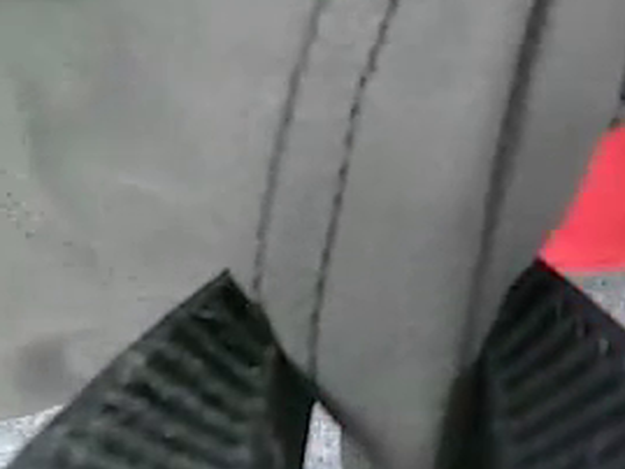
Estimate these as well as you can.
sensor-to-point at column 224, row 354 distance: 0.109 m.
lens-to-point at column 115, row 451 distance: 0.097 m.
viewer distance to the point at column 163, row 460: 0.097 m.
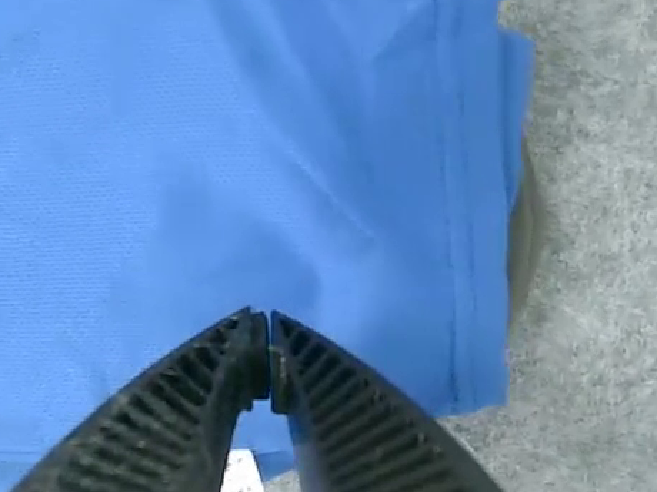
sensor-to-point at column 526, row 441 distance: 0.253 m.
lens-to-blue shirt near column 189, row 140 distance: 0.167 m.
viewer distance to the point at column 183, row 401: 0.102 m.
